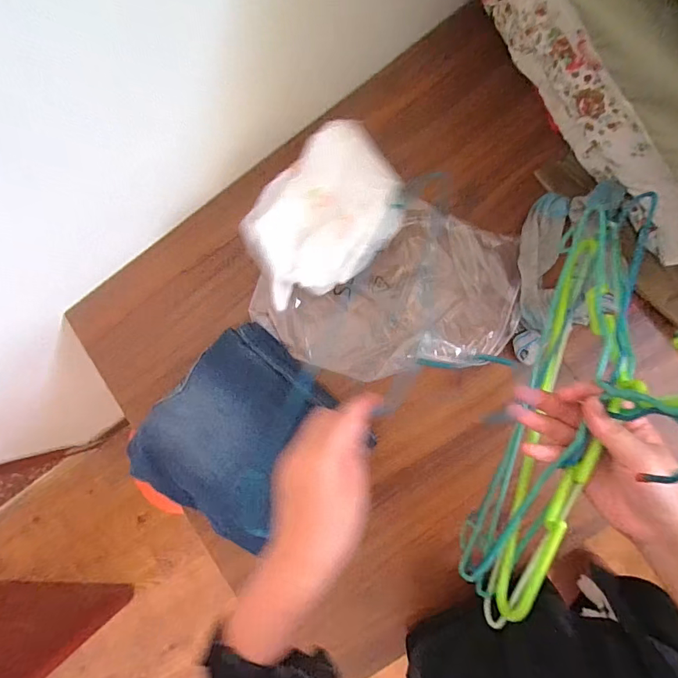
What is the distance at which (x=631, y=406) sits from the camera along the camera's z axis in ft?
1.063

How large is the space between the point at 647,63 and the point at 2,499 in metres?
2.053

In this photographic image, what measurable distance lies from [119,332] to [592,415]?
0.630 meters

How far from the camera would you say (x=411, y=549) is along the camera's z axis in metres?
0.616

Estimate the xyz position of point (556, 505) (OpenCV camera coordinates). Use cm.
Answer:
(17.8, 13.6, 34.8)

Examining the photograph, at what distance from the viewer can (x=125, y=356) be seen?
0.652 m

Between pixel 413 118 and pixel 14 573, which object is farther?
pixel 14 573

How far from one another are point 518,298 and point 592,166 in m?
0.199

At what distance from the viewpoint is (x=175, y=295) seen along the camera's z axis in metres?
0.655

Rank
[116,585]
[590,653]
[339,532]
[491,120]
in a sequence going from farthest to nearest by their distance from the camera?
[116,585] > [491,120] > [590,653] > [339,532]

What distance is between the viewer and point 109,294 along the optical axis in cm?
67.1

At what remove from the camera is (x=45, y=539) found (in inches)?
59.52

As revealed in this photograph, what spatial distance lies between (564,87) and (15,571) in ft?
6.568

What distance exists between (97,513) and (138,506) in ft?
0.538

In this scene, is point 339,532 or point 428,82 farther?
point 428,82

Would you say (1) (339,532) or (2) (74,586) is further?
(2) (74,586)

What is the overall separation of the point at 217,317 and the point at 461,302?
36.1cm

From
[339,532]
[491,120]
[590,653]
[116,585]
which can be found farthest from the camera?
[116,585]

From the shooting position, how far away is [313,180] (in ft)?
1.728

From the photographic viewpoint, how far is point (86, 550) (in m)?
1.480

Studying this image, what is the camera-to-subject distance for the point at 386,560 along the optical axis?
616mm

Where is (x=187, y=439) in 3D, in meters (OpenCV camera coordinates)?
(-0.211, 0.140, 0.592)

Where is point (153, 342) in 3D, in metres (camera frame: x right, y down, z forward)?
(-0.284, 0.005, 0.650)
